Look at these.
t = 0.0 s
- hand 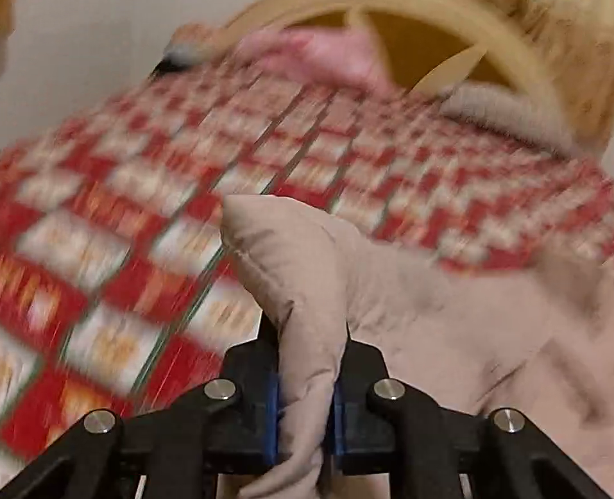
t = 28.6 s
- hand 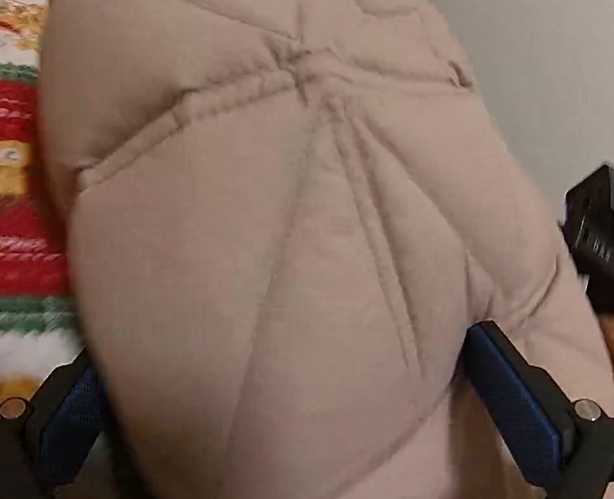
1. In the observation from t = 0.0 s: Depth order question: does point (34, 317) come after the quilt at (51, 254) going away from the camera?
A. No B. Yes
A
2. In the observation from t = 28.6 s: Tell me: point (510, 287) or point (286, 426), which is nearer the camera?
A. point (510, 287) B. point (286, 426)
B
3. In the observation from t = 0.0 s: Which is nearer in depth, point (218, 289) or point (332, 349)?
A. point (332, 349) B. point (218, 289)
A
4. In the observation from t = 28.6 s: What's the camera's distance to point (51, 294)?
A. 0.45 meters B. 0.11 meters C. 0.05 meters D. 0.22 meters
B
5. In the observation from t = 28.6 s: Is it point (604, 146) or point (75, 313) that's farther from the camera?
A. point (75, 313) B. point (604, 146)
B
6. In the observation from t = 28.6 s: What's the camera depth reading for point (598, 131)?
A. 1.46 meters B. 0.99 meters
B
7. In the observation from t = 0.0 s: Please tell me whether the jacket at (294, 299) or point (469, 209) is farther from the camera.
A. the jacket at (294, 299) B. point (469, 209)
B
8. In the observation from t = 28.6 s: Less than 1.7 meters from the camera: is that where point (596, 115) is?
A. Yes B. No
A
